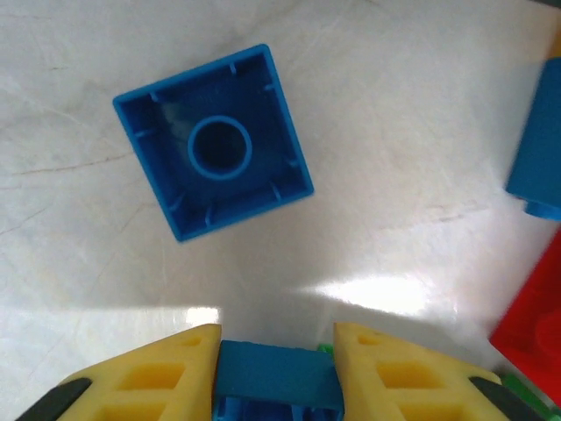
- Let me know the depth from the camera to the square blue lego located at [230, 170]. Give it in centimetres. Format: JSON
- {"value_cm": 7.5}
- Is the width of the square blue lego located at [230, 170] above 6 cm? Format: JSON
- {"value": false}
